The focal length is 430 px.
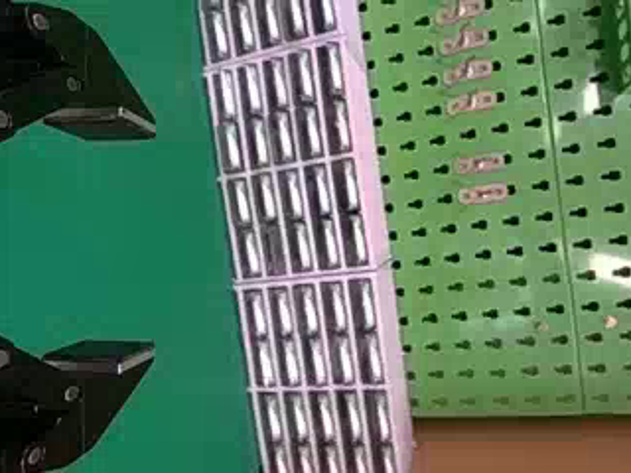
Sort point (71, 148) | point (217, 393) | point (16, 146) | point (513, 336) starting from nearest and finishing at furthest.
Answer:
point (16, 146), point (71, 148), point (217, 393), point (513, 336)

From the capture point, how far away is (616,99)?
611mm

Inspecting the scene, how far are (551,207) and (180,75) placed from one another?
0.588 meters

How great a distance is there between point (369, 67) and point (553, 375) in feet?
1.966

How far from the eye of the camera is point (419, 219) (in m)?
0.719

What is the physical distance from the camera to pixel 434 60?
0.694 metres

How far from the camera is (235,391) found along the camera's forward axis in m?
0.630

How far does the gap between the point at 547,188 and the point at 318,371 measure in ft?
1.498

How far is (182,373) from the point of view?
52.3cm

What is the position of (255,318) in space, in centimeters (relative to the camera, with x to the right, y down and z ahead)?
(-9.0, 12.5, 65.2)

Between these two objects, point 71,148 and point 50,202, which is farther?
point 71,148

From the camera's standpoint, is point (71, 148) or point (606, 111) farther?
point (606, 111)

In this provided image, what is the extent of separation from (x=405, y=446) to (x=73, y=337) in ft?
1.653

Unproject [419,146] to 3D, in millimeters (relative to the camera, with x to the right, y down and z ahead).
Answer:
(175, -151, 712)

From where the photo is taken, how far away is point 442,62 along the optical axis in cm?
69.0

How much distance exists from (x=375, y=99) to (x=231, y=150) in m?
0.265

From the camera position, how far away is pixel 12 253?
0.351 meters

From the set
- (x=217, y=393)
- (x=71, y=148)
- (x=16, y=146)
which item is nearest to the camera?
(x=16, y=146)

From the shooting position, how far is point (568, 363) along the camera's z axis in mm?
654

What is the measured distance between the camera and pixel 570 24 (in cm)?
62.5

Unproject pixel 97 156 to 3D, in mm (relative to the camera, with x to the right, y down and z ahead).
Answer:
(-222, -82, 446)

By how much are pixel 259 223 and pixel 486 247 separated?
368 millimetres

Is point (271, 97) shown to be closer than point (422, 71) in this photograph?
Yes
